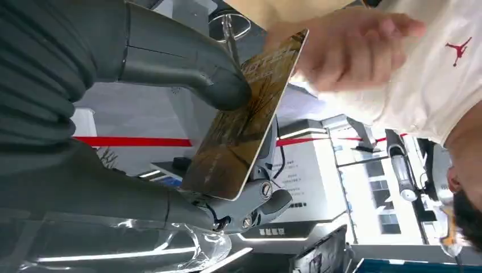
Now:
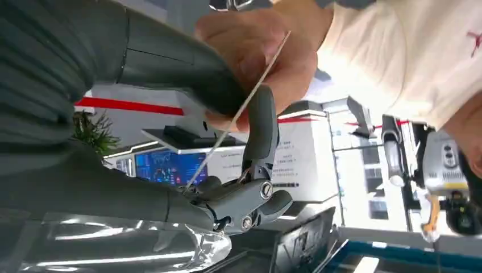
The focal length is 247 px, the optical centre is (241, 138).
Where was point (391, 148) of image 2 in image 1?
[398, 162]
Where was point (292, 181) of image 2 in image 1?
[299, 201]
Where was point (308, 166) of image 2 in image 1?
[313, 184]
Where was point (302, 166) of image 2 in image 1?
[308, 185]
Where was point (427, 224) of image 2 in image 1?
[446, 238]
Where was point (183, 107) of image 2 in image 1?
[191, 138]
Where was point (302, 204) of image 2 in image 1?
[311, 224]
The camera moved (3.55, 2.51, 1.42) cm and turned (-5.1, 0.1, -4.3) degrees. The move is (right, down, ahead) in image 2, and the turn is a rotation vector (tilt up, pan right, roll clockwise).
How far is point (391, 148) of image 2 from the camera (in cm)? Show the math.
Same point in image 1: (398, 162)
Lens distortion: small
With the camera's turn undone = (398, 162) rotated by (5.1, -0.1, 4.3) degrees = (395, 152)
Disparity in x = 395 - 391 = 4 px, too small to triangulate
Estimated depth ≈ 160.9 cm
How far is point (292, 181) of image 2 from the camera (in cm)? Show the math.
Same point in image 1: (299, 201)
Lens distortion: small
With the camera's turn undone = (299, 201) rotated by (5.1, -0.1, 4.3) degrees = (293, 182)
Disparity in x = 293 - 292 = 1 px, too small to triangulate
Estimated depth ≈ 564.4 cm
